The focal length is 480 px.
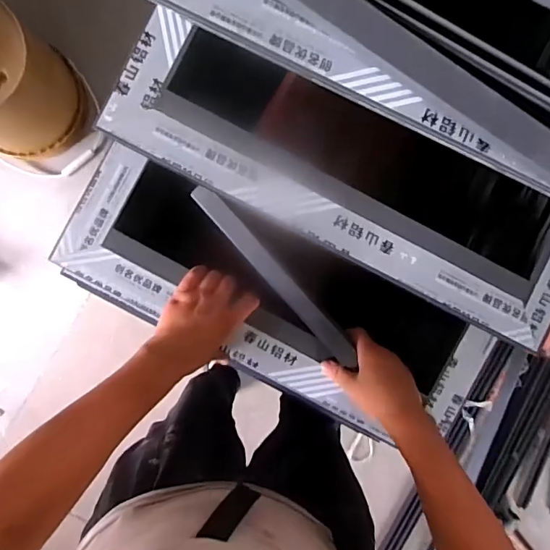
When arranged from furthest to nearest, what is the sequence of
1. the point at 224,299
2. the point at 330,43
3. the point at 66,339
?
the point at 66,339 → the point at 224,299 → the point at 330,43

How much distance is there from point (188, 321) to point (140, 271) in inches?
3.90

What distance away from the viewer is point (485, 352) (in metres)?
0.621

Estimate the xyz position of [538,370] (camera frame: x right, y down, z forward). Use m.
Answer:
(0.783, 0.283, 1.430)

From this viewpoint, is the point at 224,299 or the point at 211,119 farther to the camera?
the point at 224,299

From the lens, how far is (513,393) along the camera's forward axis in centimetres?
142.8

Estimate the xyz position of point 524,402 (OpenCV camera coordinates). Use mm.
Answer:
(745, 382, 1435)

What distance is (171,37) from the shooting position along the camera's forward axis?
499 mm

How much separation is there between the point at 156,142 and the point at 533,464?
1.498 meters

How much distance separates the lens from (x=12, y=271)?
1328 millimetres

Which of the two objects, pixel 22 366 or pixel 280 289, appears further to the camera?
pixel 22 366

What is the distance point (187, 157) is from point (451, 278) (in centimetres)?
31.5

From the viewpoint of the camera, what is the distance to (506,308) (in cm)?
54.0

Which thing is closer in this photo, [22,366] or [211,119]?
[211,119]

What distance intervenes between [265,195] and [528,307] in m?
0.322

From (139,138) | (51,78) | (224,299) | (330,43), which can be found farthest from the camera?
(51,78)

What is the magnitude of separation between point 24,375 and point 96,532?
1005 millimetres

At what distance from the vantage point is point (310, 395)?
0.608m

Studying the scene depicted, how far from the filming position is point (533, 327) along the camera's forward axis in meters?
0.542

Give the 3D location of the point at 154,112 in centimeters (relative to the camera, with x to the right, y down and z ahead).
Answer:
(-12.6, -17.1, 50.4)

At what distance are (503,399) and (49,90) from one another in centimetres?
152.0

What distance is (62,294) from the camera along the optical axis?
53.03 inches

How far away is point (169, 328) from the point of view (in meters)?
0.527
